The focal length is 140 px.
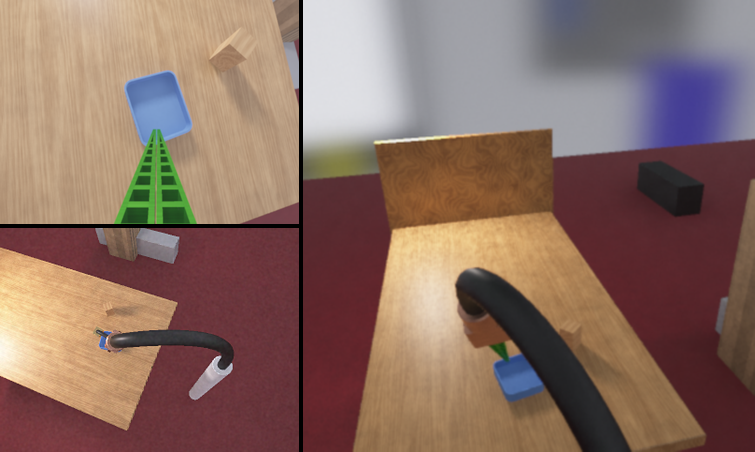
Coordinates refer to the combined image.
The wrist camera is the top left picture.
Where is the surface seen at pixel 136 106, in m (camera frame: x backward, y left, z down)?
(-0.231, 0.020, -0.010)

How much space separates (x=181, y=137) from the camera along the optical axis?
9.47 inches

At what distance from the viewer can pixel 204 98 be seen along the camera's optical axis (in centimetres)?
25.3

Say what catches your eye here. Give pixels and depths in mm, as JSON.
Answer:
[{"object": "tray", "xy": [157, 105], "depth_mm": 236}, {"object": "block", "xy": [234, 50], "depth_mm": 209}]

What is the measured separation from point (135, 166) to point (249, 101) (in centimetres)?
25.4

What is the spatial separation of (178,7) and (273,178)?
0.38 metres

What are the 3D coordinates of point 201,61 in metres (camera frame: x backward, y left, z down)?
(-0.259, -0.103, -0.100)

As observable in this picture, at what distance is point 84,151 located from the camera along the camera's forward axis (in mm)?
216

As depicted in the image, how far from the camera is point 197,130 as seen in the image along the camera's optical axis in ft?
0.81

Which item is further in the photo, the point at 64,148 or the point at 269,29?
the point at 269,29

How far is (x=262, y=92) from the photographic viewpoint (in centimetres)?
27.5

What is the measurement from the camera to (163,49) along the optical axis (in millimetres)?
249

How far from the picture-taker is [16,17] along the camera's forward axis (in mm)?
217

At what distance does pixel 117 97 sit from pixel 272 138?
12.32 inches

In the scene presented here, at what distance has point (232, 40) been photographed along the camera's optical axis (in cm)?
20.6

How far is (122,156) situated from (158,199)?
172 mm

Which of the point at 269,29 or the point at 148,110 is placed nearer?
the point at 148,110
